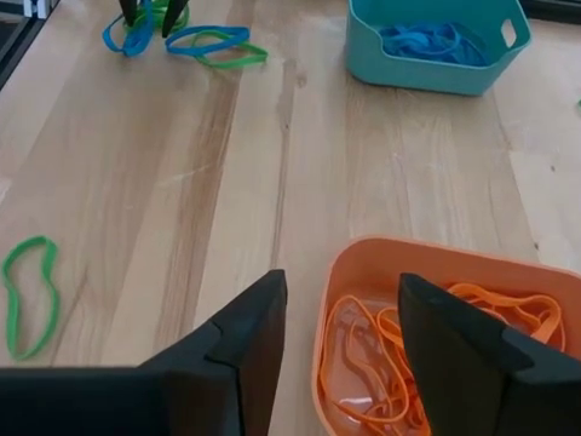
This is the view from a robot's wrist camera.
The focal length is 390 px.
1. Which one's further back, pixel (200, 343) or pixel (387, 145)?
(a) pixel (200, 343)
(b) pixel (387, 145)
b
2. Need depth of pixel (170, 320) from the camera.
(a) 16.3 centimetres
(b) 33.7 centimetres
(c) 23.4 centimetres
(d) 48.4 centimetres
c
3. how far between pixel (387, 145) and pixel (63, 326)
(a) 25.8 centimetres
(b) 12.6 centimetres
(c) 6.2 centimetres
a
